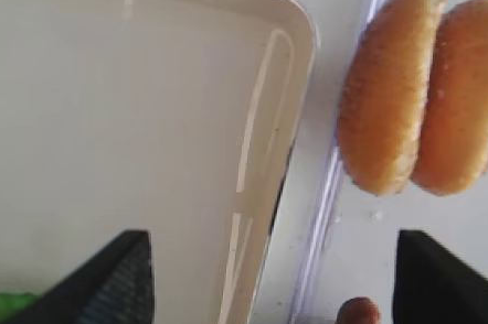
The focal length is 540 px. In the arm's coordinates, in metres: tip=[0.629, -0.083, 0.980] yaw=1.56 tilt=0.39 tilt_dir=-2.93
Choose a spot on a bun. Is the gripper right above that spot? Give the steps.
Bun: pixel (383, 100)
Spot straight below the gripper: (300, 199)
Offset right in the image ≈ 0.036 m
Offset up in the image ≈ 0.045 m
Image right, in the arm's axes = (cos(yaw), sin(yaw)) = (cos(1.56), sin(1.56)) = (0.011, 1.000)
Image up, in the arm's axes = (-sin(yaw), cos(yaw)) = (-1.000, 0.011)
Move = offset right * image right + offset up * image up = 0.036 * (0.011, 1.000) + 0.045 * (-1.000, 0.011) = (-0.045, 0.036) m
New position = tip + move = (0.629, -0.083) + (-0.045, 0.036) = (0.584, -0.047) m
Distance to move = sqrt((-0.045)^2 + 0.036^2) = 0.058 m
Lined up (within 0.02 m)? 0.058 >= 0.02, so no
